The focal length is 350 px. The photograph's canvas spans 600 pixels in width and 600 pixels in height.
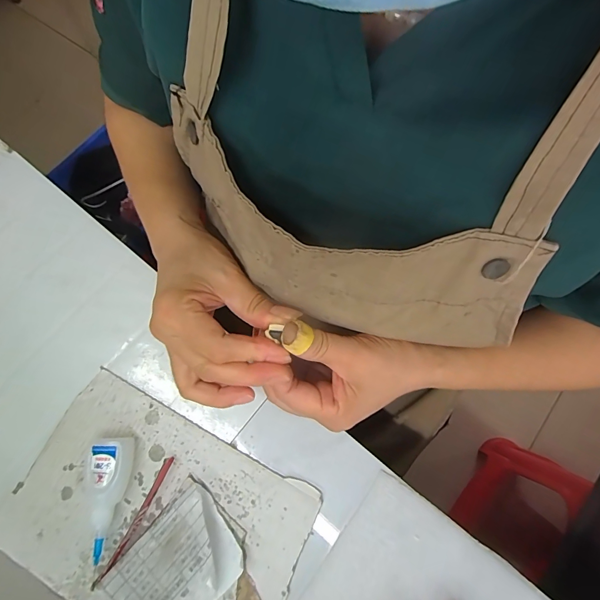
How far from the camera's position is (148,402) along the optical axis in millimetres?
312

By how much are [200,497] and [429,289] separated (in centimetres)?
23.5

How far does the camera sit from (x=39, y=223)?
1.221 feet

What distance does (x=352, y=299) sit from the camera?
0.205 m

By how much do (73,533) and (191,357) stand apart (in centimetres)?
21.1

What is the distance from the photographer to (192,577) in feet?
0.881

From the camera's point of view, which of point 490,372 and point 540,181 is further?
point 490,372

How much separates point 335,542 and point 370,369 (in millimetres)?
158

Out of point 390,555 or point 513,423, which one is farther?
point 513,423

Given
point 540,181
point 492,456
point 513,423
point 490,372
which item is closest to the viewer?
point 540,181

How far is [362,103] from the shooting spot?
0.163m

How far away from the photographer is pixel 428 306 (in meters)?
0.201

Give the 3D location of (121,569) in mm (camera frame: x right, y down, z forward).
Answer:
(-139, 209, 273)

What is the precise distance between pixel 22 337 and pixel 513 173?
1.365 feet

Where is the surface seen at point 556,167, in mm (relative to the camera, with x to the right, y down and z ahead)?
(106, -55, 146)

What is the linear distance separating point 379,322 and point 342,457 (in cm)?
14.6

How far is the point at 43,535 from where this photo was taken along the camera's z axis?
0.286 meters

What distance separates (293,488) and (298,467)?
16 millimetres

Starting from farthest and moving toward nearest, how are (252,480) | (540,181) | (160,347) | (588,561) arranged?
(588,561) > (160,347) > (252,480) > (540,181)

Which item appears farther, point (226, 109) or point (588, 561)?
point (588, 561)

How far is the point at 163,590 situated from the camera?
0.882 ft

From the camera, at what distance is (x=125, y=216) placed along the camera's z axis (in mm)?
639

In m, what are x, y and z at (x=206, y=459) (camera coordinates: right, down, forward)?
(-0.079, 0.135, 0.297)
